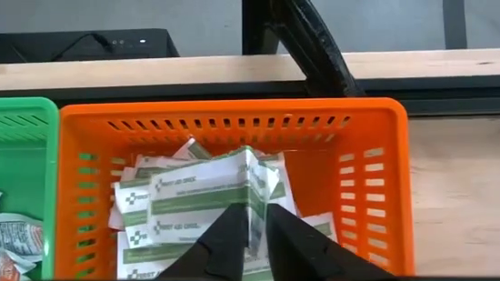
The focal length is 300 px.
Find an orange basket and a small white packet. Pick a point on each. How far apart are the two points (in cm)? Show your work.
Orange basket: at (340, 136), depth ≈ 15.5 cm
Small white packet: at (15, 231), depth ≈ 17.1 cm
Gap in the image plane ≈ 19.2 cm
Depth gap = 17.1 - 15.5 = 1.6 cm
Straight-line distance = sqrt(gap in the image plane^2 + depth gap^2) = sqrt(19.2^2 + 1.6^2) = 19.3 cm
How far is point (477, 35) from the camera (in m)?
1.023
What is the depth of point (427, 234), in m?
0.169
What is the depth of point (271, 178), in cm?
13.3
